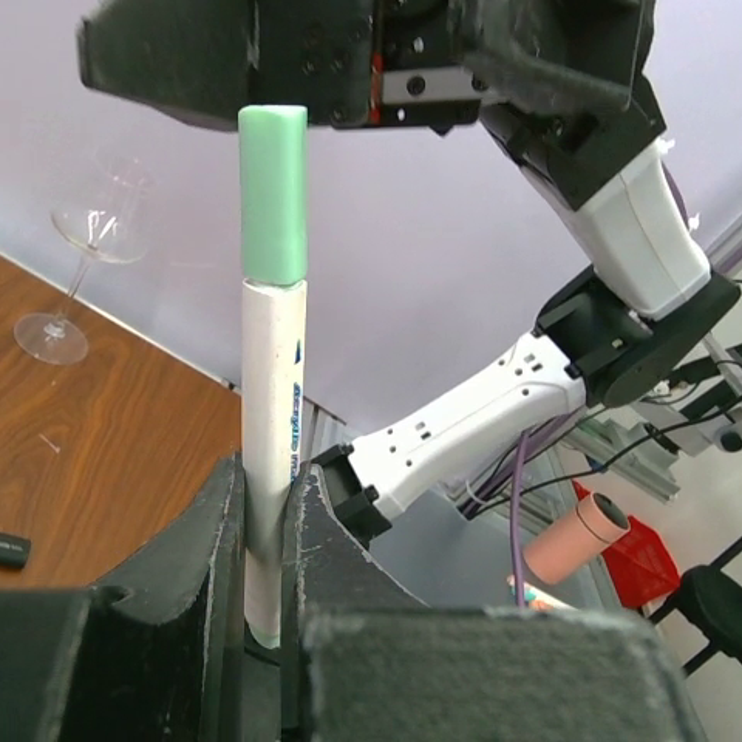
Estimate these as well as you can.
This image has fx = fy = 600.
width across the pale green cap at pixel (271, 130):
11 millimetres
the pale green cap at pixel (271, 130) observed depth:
100 millimetres
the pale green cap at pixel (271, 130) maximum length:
30 millimetres
